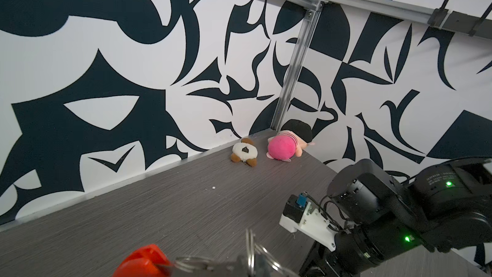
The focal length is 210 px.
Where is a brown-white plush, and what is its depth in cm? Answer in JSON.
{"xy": [244, 154], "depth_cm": 60.6}
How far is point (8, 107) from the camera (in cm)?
29.6
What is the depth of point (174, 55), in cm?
43.6
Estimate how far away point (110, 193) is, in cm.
42.4
